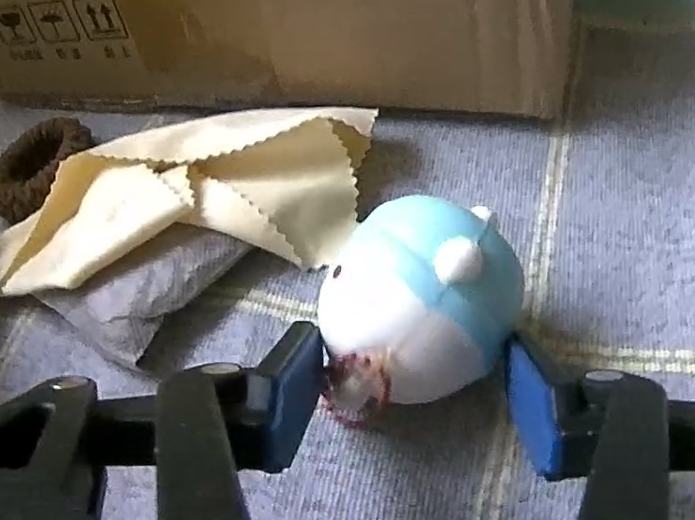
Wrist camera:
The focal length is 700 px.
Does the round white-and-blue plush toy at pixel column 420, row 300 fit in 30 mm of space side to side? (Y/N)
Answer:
N
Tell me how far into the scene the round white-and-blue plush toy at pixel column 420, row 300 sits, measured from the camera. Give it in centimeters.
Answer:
That's 12.7 cm.
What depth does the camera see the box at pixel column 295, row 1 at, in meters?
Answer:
Looks like 0.215 m.
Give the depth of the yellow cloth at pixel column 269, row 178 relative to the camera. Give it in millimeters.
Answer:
Roughly 210 mm from the viewpoint.
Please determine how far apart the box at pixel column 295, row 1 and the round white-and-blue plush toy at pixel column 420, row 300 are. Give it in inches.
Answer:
About 4.9 in apart.
